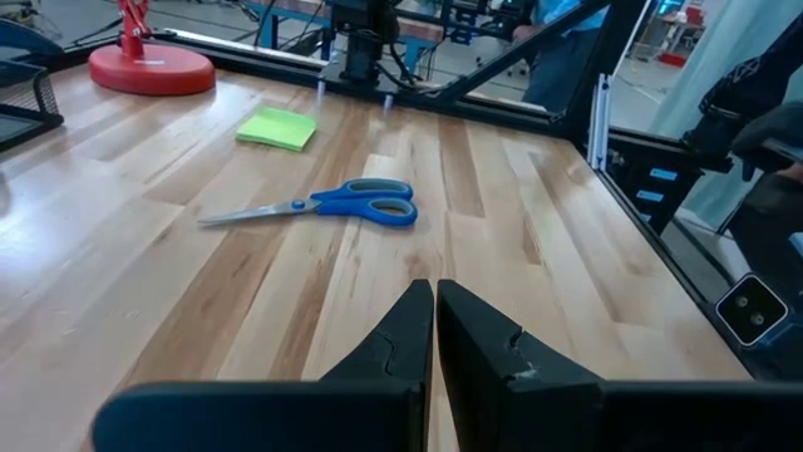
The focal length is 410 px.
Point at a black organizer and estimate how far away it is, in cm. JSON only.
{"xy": [29, 108], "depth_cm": 39.4}
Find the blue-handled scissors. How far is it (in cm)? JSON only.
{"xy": [372, 200], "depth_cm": 37.8}
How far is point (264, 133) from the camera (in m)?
0.459
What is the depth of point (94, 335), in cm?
22.5
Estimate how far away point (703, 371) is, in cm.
29.0
